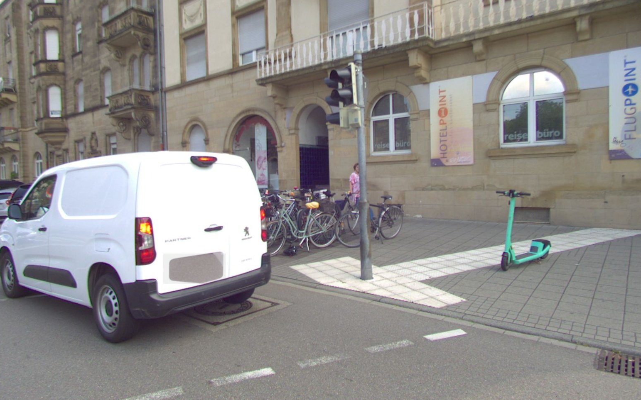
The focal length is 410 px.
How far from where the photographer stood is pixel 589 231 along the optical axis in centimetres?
891

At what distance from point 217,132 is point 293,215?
13.2m

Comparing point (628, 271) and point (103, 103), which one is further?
point (103, 103)

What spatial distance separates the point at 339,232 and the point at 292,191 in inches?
159

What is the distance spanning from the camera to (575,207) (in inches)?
381

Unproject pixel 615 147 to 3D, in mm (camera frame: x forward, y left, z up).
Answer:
(9167, -6117, 1064)

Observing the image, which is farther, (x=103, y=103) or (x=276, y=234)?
(x=103, y=103)

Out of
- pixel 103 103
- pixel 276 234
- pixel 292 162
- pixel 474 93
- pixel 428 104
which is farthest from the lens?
pixel 103 103

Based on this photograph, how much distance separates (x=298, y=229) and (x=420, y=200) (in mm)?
7968

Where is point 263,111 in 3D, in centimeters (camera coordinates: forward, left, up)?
(1503, 212, 315)

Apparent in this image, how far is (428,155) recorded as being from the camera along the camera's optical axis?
37.9ft

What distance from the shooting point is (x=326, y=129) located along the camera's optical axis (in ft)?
51.8

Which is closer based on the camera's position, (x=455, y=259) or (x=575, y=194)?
(x=455, y=259)

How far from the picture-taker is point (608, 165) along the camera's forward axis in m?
9.28

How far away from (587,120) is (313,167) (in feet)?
27.3

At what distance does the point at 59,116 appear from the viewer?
28254mm

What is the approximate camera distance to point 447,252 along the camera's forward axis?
7539 millimetres

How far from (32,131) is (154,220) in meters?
33.2

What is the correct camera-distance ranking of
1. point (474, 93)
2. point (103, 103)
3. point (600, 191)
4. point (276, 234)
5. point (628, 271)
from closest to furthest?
point (276, 234) → point (628, 271) → point (600, 191) → point (474, 93) → point (103, 103)

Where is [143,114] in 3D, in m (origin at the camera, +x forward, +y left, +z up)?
(19.04, 8.43, 3.97)

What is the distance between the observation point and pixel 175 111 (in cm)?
1832

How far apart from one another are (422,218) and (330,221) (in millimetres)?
4120

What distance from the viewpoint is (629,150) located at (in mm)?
9045
